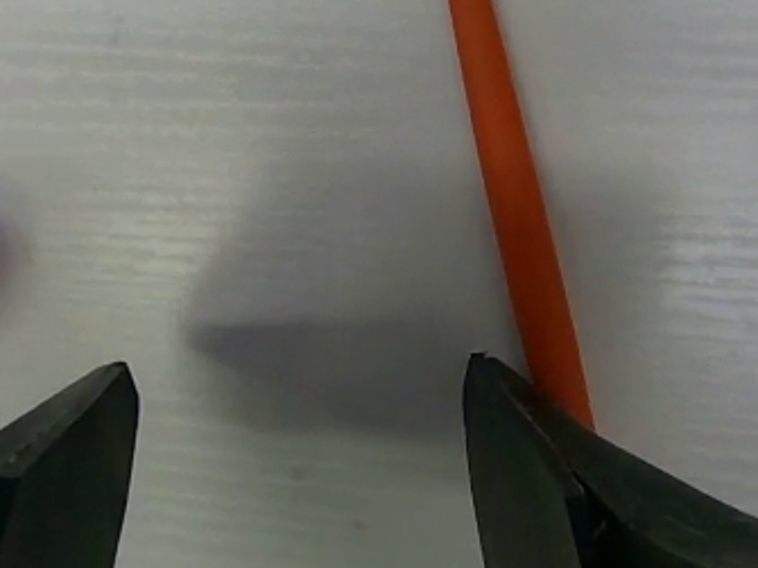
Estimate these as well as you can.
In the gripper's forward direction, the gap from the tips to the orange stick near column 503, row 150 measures 0.021 metres.
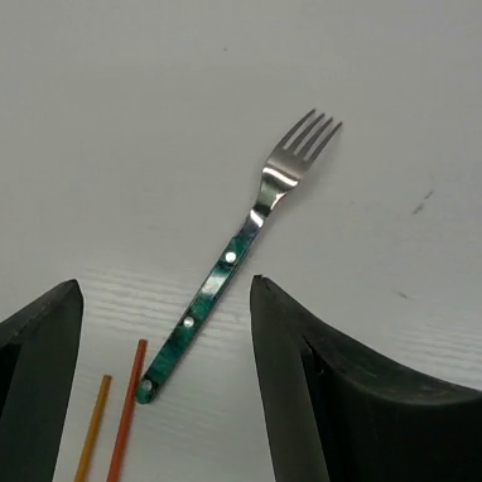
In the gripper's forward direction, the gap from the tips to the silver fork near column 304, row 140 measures 0.174 metres.
